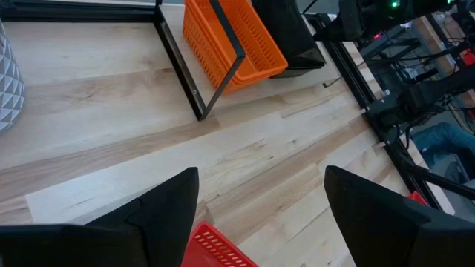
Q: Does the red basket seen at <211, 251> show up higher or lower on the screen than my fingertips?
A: lower
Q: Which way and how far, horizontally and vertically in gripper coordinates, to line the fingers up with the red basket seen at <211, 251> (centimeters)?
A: left by 4.9, then down by 20.4
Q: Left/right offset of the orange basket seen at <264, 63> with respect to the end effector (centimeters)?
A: right by 3.1
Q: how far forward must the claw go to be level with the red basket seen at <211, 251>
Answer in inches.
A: 6.1
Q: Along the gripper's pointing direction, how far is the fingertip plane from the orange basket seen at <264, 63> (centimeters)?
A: 33.1
